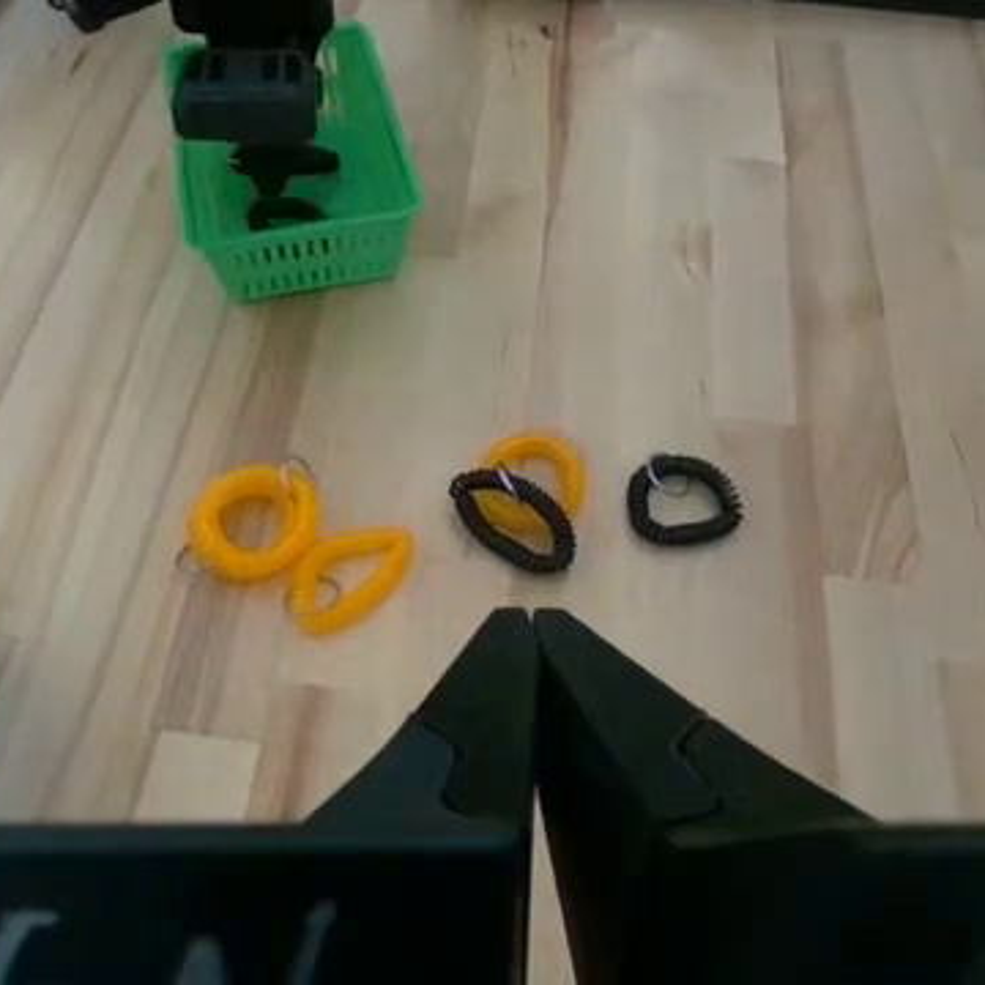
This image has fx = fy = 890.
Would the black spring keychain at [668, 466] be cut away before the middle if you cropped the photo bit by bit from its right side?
yes
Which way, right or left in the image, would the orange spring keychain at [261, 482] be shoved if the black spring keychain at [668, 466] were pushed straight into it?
left
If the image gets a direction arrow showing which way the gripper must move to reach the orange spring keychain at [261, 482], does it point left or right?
left
